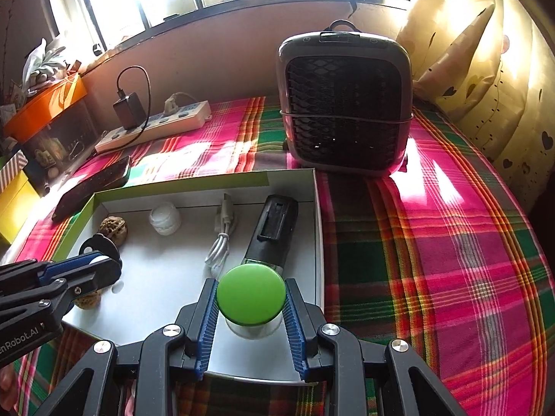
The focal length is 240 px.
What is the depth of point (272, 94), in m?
0.440
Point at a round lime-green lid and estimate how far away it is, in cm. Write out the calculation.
Position in the image: (250, 295)
Edges: (216, 294), (285, 294)
Span in pixels = 285 - 216 = 69 px
Real span ≈ 3.2 cm
Depth = focal length * real span / span in pixels = 240 * 3.2 / 69 = 11.1 cm
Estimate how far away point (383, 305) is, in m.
0.126
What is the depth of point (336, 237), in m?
0.168
